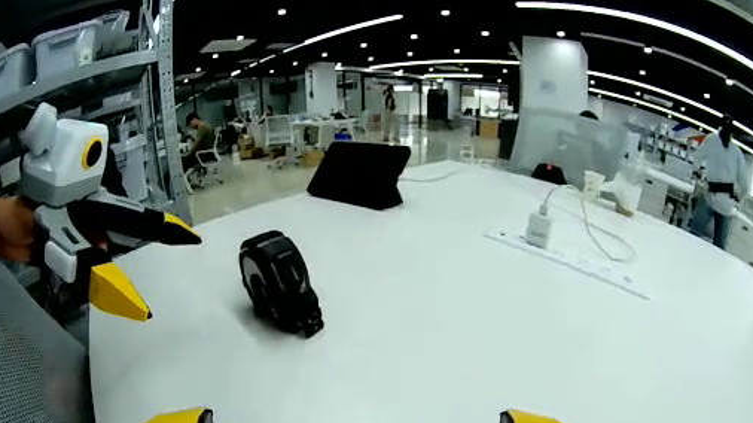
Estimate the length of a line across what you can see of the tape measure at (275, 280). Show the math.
Real span ≈ 10.3 cm
Endpoints: (259, 234), (295, 333)
Span in pixels = sqrt((295 - 259)^2 + (333 - 234)^2) = 105 px
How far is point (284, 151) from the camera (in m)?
5.031
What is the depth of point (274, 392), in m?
0.234
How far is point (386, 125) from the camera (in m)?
5.037
